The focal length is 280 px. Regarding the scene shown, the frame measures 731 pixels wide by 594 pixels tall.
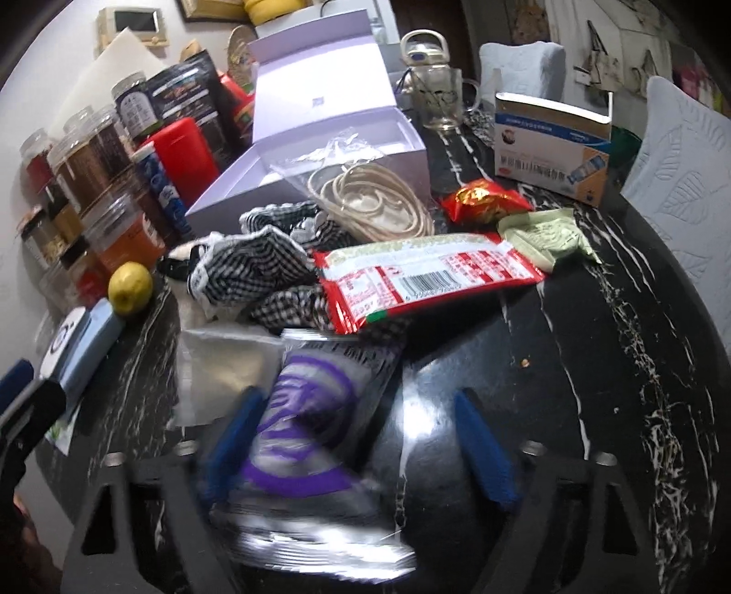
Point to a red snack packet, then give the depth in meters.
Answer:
[425,278], 0.138 meters

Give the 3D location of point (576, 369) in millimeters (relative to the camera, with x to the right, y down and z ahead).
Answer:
(111, 30, 111)

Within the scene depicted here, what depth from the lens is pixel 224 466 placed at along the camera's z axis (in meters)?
0.067

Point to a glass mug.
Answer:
(439, 100)

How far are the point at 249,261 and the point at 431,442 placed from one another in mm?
125

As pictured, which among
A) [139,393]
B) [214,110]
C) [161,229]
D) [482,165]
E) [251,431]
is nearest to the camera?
[251,431]

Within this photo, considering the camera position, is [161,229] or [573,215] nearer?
[573,215]

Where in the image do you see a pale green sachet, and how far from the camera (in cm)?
(544, 233), 16.1 cm

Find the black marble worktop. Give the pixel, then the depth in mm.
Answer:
(571, 347), 119 mm

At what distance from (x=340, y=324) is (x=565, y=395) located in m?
0.115

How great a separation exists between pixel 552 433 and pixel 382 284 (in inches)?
4.32

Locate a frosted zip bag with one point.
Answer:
[224,365]

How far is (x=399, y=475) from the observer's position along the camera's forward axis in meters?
0.105

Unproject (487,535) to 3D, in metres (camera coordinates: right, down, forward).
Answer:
(0.051, 0.090, 0.078)

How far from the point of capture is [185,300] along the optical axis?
133mm

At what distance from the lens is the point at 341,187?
170mm

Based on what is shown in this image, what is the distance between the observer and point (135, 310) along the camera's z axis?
220 millimetres

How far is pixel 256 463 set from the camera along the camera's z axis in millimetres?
73

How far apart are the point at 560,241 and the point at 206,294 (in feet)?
0.718

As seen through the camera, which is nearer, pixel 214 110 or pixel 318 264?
pixel 318 264

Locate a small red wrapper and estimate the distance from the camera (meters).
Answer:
(480, 201), 0.174 meters

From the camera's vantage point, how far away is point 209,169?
33.2 centimetres

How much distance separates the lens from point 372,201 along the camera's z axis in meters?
0.174
